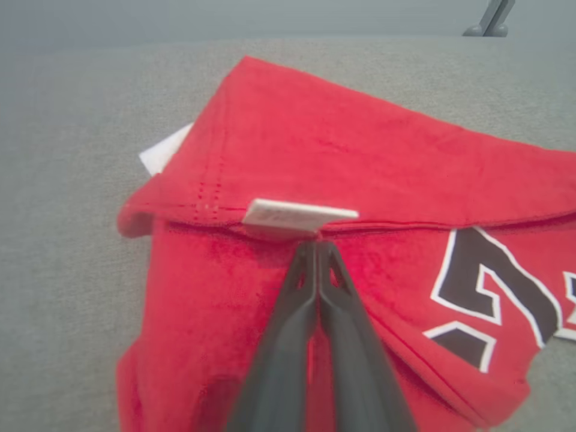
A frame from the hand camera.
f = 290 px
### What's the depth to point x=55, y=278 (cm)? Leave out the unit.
13.0

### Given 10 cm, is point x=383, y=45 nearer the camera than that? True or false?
False.

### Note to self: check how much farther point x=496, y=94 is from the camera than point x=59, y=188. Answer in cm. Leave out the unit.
6.9

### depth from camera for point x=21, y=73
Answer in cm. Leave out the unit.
20.5

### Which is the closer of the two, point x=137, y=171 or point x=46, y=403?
point x=46, y=403

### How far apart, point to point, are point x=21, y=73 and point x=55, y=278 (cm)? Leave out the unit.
15.9

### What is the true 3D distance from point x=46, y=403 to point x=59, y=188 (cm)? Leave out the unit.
9.6

